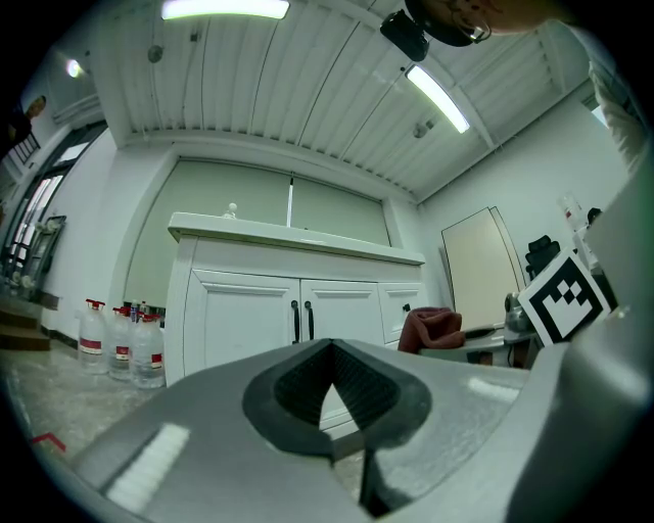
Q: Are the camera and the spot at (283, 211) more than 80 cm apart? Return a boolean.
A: True
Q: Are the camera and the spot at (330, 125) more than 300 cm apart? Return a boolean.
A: False
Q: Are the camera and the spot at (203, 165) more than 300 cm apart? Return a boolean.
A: False
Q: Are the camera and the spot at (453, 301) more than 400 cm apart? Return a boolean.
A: False
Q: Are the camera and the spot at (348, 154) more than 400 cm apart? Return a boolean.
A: False
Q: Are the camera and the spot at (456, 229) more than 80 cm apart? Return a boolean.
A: True
